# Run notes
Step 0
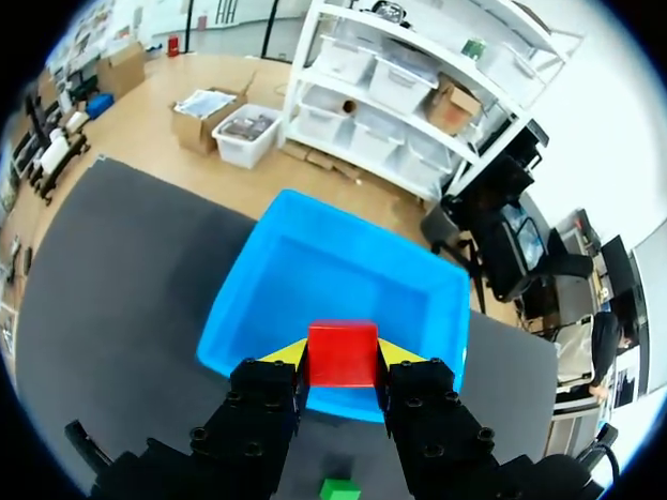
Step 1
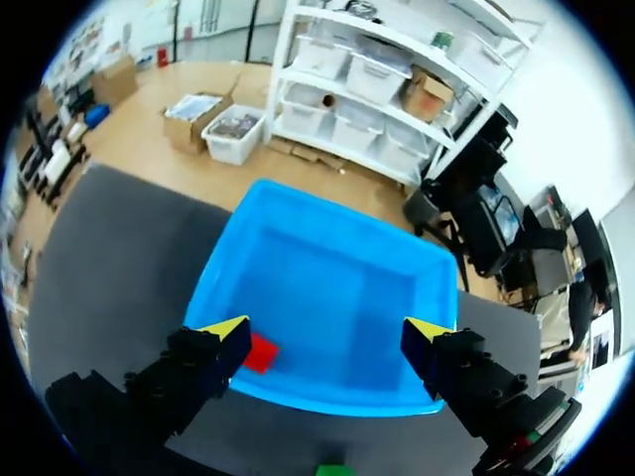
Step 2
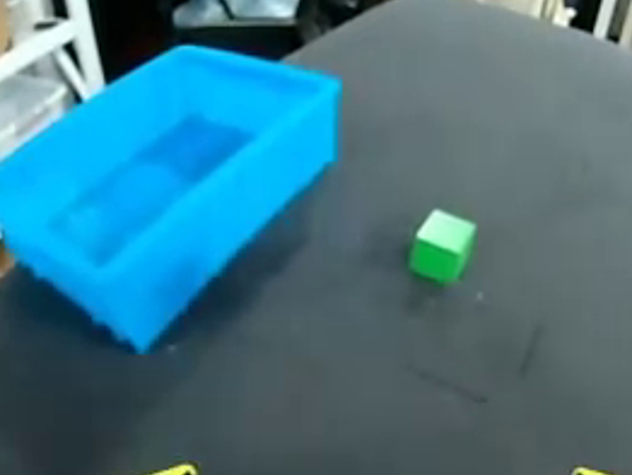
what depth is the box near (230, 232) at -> 12.6 in
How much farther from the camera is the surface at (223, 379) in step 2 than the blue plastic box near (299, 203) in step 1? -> 3.1 in
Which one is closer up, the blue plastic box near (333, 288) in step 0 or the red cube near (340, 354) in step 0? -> the red cube
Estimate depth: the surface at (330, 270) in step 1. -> 9.2 in
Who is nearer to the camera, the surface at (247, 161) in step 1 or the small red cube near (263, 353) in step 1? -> the small red cube near (263, 353) in step 1
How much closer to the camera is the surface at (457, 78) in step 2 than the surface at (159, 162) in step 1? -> 18.6 in
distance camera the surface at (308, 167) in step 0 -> 52.5 in
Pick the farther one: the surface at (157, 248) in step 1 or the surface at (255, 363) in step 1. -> the surface at (157, 248) in step 1
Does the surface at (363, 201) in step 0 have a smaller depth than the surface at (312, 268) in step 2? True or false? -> false
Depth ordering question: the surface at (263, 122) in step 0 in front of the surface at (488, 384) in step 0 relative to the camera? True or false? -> false
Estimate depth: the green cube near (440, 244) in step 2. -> 11.7 in
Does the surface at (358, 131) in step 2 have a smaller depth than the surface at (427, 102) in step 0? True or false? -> true
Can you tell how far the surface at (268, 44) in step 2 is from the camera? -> 46.3 in
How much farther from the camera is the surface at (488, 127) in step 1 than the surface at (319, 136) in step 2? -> 21.4 in
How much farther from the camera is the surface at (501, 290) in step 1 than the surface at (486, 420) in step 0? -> 46.3 in
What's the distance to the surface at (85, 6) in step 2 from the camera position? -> 49.1 in
